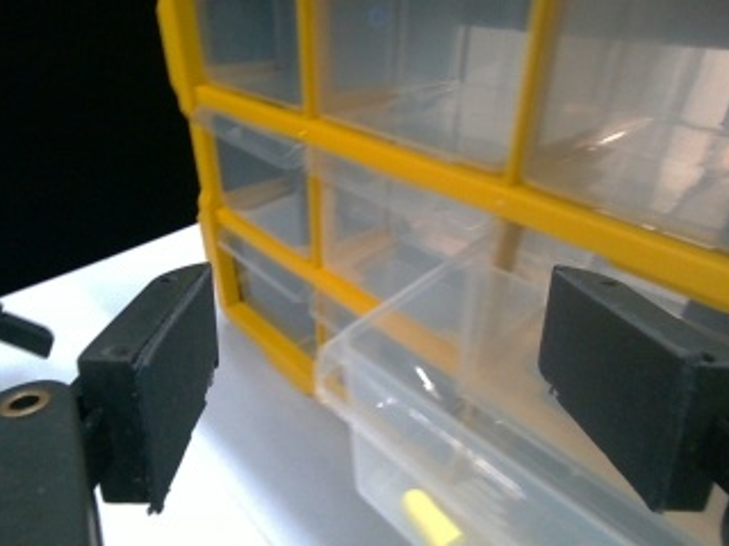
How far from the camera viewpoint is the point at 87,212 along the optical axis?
107.6cm

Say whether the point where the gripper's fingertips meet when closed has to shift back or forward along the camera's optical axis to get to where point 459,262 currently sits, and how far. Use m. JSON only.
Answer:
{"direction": "forward", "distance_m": 0.068}

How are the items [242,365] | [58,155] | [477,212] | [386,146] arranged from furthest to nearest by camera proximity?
[58,155], [242,365], [386,146], [477,212]

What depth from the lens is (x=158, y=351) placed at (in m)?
0.070

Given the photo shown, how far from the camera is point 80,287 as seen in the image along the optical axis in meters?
0.495

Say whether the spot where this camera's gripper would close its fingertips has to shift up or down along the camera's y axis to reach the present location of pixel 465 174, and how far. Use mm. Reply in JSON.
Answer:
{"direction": "up", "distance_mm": 46}

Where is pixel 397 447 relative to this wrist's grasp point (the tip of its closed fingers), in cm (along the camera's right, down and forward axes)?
(0.7, 4.2, 2.6)

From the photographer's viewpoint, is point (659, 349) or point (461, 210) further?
point (461, 210)

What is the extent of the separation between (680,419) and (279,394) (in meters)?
0.342

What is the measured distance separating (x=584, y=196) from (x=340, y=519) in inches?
9.44

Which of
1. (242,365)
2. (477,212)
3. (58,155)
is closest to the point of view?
(477,212)

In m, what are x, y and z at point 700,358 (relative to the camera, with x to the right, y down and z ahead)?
(0.046, 0.012, 0.071)

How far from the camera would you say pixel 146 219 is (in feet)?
3.878

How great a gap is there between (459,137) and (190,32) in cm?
21.7

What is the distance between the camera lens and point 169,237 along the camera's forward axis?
1.904ft

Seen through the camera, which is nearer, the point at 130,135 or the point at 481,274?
the point at 481,274

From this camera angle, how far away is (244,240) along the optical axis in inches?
14.57

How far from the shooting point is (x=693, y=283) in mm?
153

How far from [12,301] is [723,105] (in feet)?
1.870

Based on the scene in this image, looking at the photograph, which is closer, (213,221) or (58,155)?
(213,221)

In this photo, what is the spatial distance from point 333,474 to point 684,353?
29.5cm

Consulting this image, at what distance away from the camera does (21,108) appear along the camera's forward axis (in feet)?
3.001

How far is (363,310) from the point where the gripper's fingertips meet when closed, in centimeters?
17.6

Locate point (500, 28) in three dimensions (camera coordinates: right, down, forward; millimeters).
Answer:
(48, -87, 177)

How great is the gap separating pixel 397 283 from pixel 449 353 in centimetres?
7.0

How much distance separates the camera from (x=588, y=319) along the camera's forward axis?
0.091 m

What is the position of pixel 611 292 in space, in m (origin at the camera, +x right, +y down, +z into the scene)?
(0.044, 0.003, 0.091)
